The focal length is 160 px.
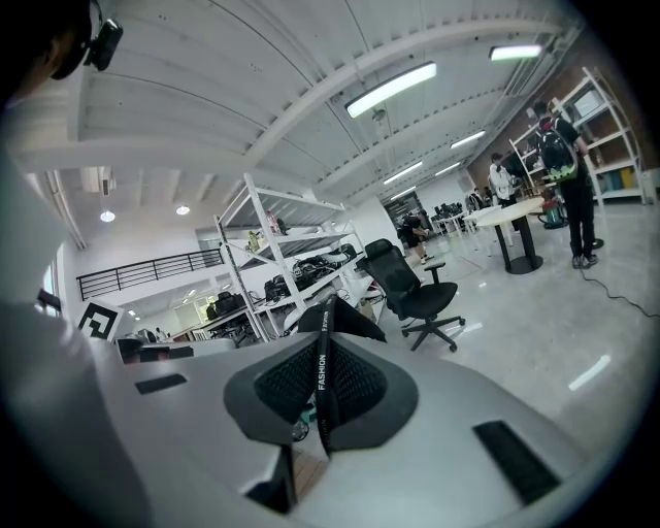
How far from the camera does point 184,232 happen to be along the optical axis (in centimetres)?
550.4

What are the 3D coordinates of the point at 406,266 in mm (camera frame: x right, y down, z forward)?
(891, 89, 1606)

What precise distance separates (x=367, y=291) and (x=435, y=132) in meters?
3.934

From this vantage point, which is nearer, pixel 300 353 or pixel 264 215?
pixel 300 353

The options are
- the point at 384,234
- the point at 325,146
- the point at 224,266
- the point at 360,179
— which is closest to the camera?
the point at 325,146

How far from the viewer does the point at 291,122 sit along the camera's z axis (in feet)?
4.612

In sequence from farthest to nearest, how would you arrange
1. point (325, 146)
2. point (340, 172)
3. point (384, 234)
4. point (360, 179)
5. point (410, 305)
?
point (384, 234)
point (360, 179)
point (340, 172)
point (325, 146)
point (410, 305)

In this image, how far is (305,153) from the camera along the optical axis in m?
2.299

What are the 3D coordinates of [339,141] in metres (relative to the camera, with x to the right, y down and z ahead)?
(0.240, -2.001, 2.311)

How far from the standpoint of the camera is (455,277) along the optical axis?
84.47 inches

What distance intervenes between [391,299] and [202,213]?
8297mm

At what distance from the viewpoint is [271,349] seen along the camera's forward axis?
0.082m

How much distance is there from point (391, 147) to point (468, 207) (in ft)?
11.576

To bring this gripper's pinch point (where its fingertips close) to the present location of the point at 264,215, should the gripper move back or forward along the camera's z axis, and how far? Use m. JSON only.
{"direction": "forward", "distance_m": 0.939}

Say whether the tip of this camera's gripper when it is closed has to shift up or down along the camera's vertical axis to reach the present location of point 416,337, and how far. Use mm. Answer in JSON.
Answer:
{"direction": "down", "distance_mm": 808}

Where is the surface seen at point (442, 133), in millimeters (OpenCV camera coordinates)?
(2858, -3054, 2658)

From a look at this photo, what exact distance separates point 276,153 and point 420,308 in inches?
103.78

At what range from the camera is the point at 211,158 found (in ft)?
4.571

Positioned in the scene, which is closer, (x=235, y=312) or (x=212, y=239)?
(x=235, y=312)

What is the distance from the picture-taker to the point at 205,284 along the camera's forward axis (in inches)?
230.48

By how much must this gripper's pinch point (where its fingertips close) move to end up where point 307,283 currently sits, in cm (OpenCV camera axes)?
(-14.3, 15.1, 117.8)

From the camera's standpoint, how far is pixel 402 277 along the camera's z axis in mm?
1550

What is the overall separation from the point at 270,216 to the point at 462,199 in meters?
6.099

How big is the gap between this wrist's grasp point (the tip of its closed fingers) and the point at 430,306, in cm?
132.2

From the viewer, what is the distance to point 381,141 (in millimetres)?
2641

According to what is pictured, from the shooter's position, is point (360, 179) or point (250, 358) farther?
point (360, 179)

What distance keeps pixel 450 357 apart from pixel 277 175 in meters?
3.142
